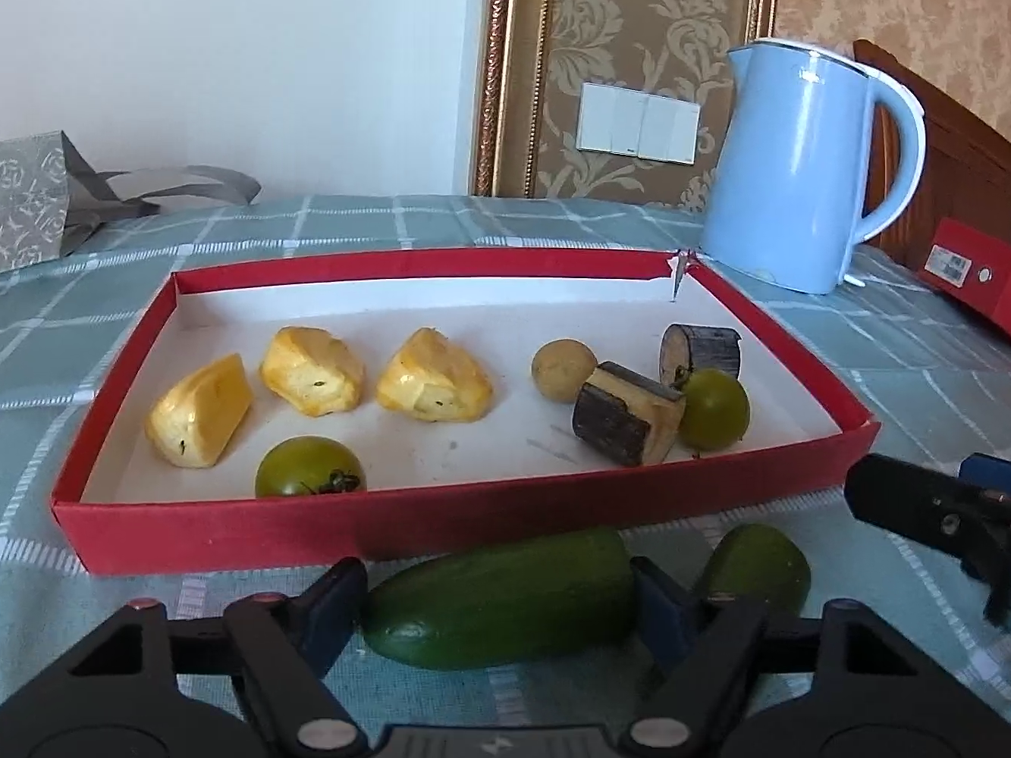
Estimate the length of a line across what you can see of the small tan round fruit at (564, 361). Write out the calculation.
True size ≈ 2.9 cm
Endpoints: (543, 395), (578, 340)
Apparent size = √((578 − 543)² + (395 − 340)²) = 65 px
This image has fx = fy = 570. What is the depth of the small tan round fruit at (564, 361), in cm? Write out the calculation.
Distance = focal length × true size / apparent size = 570 × 2.9 / 65 = 25.4 cm
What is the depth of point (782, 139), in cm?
41.3
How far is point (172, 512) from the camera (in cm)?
13.8
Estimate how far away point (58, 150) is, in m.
0.33
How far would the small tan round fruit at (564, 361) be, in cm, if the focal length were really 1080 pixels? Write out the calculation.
Distance = focal length × true size / apparent size = 1080 × 2.9 / 65 = 48.2 cm
